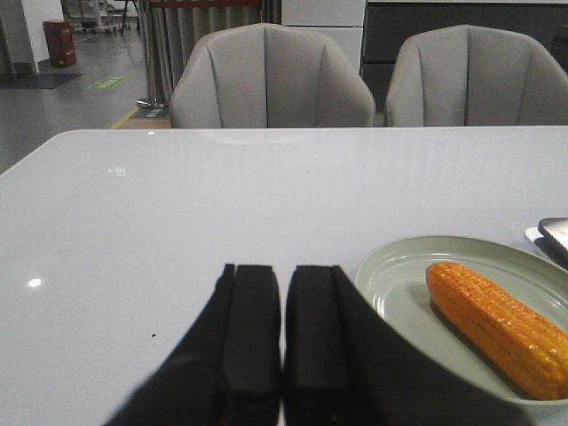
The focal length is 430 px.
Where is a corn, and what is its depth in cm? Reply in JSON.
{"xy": [525, 345], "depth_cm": 28.3}
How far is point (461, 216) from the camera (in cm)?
53.4
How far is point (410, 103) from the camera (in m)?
1.098
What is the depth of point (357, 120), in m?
1.057
